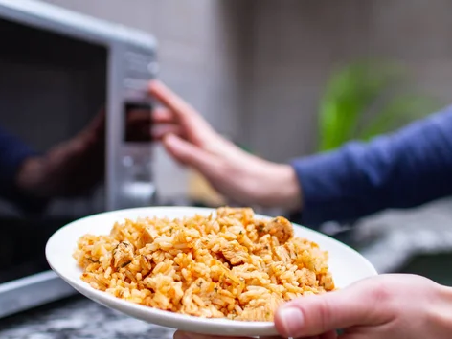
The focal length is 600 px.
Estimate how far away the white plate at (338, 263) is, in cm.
56.0
